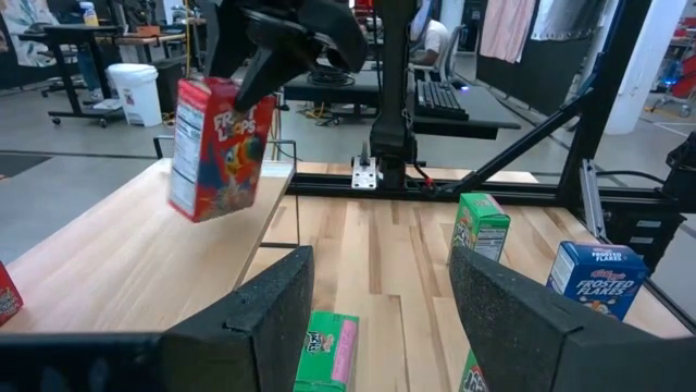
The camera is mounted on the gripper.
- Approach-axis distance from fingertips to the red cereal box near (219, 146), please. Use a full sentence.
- The red cereal box near (219, 146) lies ahead of the gripper tips, along the gripper axis, by 20.6 centimetres.
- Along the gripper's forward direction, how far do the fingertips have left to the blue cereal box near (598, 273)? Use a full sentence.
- Along the gripper's pointing direction, the blue cereal box near (598, 273) lies ahead of the fingertips by 22.0 centimetres.
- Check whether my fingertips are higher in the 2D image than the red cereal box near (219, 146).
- No.
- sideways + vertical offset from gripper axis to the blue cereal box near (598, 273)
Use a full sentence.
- The in-plane displacement between the gripper axis and the blue cereal box near (598, 273) amounts to 24.7 centimetres right and 14.2 centimetres down.
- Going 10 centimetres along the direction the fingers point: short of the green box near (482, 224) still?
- Yes.
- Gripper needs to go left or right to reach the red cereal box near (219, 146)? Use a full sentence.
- To center on the red cereal box near (219, 146), the arm must translate left.
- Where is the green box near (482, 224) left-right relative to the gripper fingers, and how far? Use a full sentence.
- Lining my fingers up with the green box near (482, 224) takes a sideways move of 15.2 centimetres right.
